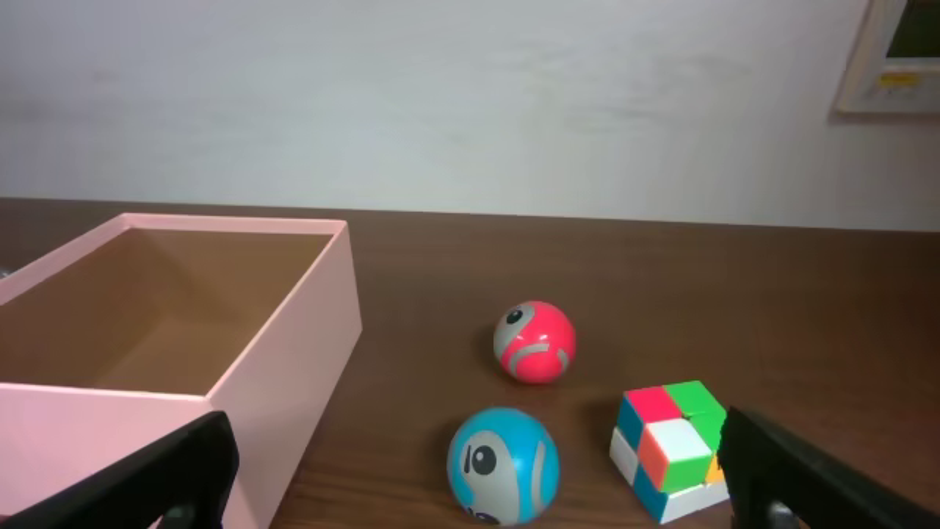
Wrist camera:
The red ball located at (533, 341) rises six centimetres from the work surface.
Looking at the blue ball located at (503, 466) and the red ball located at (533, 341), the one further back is the red ball.
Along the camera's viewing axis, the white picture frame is fifty centimetres out.
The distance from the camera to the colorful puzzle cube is twenty-five centimetres.
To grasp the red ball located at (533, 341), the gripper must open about six centimetres.
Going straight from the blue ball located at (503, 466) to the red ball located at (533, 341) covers eleven centimetres.
